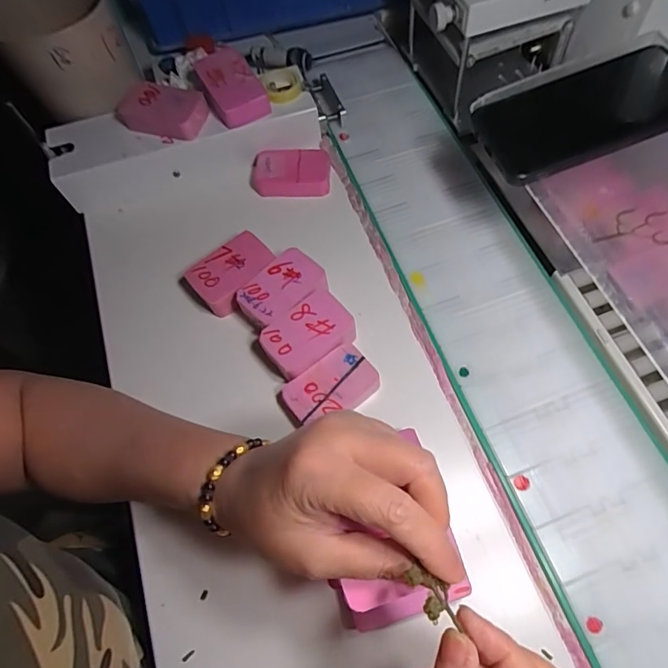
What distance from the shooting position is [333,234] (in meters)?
0.48

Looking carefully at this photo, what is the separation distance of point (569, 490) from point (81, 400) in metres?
0.35

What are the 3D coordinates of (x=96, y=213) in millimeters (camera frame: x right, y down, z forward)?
(-233, -118, 485)

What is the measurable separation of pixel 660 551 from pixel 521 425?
0.12 metres

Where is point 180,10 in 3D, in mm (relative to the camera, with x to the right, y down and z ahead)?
(-212, -455, 699)

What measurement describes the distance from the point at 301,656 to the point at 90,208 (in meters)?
0.44

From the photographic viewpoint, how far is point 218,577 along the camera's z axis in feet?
1.03

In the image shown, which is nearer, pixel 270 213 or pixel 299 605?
pixel 299 605

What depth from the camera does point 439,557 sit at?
0.617ft

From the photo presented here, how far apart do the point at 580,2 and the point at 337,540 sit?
506 mm

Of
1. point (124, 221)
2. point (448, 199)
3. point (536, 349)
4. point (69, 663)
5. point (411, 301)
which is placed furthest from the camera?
point (124, 221)

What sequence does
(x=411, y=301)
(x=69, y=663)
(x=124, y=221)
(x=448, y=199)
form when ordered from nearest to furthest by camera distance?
(x=69, y=663) < (x=411, y=301) < (x=448, y=199) < (x=124, y=221)

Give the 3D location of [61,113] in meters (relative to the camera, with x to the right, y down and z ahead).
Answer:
(-0.270, -0.218, 0.499)

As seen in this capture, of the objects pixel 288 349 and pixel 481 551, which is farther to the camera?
pixel 288 349

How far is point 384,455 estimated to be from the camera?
0.668 ft

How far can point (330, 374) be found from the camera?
0.36m

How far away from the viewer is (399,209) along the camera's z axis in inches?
17.41

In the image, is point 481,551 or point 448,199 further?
point 448,199

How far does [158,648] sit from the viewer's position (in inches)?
11.75

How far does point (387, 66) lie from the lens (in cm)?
55.0

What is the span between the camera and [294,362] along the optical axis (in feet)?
1.18

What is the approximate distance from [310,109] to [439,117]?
13.9 cm

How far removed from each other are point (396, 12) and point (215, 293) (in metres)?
0.47
